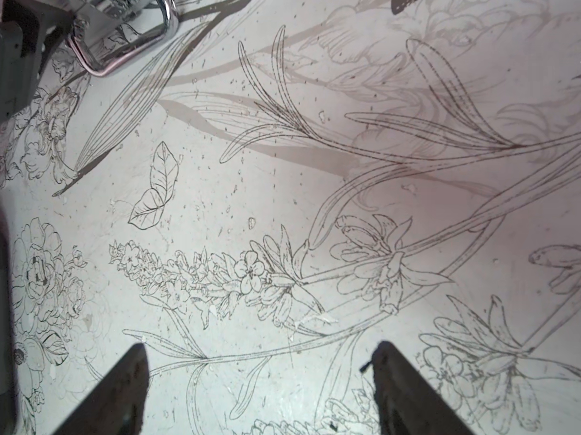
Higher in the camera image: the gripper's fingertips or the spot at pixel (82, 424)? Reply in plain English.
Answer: The gripper's fingertips are higher in the camera image.
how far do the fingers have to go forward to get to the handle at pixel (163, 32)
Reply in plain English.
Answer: Along the tool axis, the handle at pixel (163, 32) sits beyond the tool tip by 19.5 cm.
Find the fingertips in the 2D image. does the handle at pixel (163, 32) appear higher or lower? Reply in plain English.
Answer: In the 2D image, the handle at pixel (163, 32) appears higher than the fingertips.
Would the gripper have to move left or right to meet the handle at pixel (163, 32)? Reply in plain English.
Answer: The side of the gripper that the handle at pixel (163, 32) is on is the left.
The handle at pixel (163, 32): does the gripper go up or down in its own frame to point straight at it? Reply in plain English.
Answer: For pointing at the handle at pixel (163, 32), the required vertical shift in the gripper frame is up.
